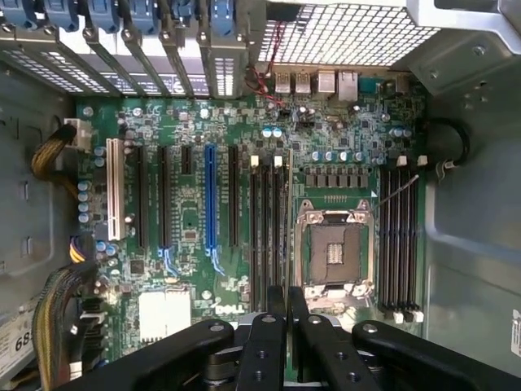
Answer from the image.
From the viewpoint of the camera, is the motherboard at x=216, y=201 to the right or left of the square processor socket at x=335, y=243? left
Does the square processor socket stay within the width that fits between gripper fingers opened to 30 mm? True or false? false
